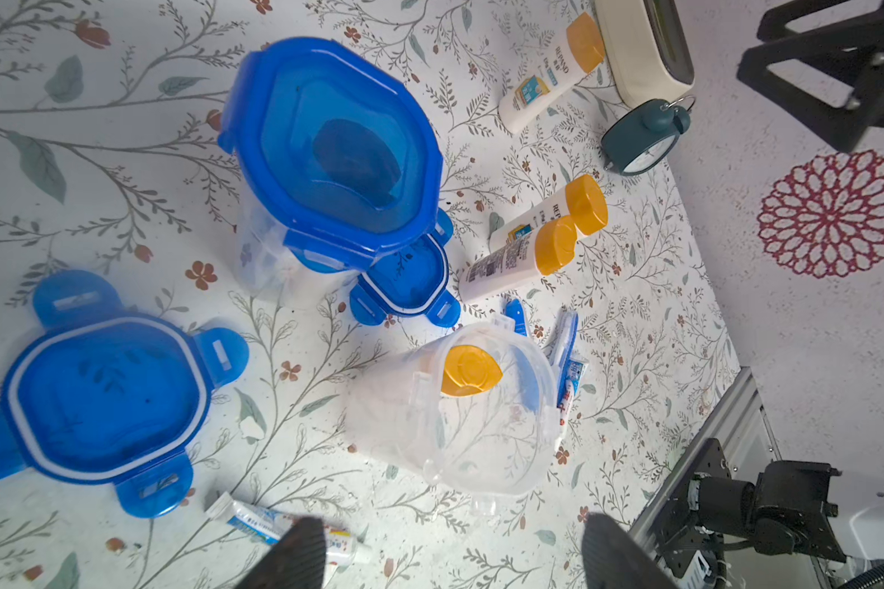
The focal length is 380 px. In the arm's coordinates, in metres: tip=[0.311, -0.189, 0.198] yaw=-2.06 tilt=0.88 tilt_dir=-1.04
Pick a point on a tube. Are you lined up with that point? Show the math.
Tube: at (249, 519)
Going straight down, the gripper lands at: (309, 466)
Gap right in the image ≈ -0.033 m
Gap up in the image ≈ -0.025 m
Image right, in the arm's axes = (cos(yaw), sin(yaw)) = (cos(-2.06), sin(-2.06)) = (-0.470, -0.883)
Image up, in the arm's axes = (-sin(yaw), cos(yaw)) = (0.883, -0.470)
Move = gap right * image right + gap up * image up = -0.033 * (-0.470, -0.883) + (-0.025) * (0.883, -0.470) = (-0.007, 0.041) m
Target = tip + move = (0.311, -0.189) + (-0.007, 0.041) = (0.304, -0.148) m
Distance to move = sqrt((-0.007)^2 + 0.041^2) = 0.042 m
Lined up (within 0.02 m)? 0.042 >= 0.02, so no
